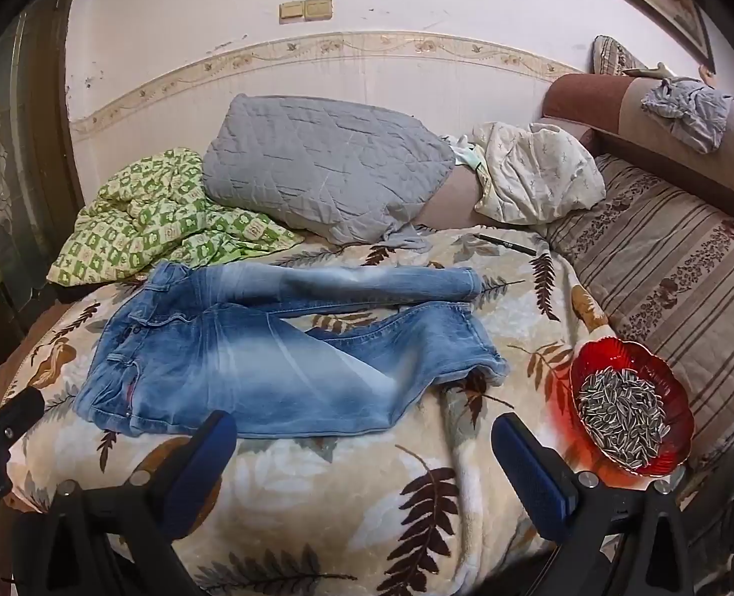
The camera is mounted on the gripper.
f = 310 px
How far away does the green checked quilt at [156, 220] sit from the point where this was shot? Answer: 54.8 cm
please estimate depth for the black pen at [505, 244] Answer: 64.9 cm
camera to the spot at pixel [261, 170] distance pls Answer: 61.8 cm
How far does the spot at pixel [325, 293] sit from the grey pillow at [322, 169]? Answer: 31.3 cm
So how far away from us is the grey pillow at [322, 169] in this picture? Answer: 60.6 cm
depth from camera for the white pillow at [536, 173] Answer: 64.3 cm
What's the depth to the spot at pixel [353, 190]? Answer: 59.3 cm
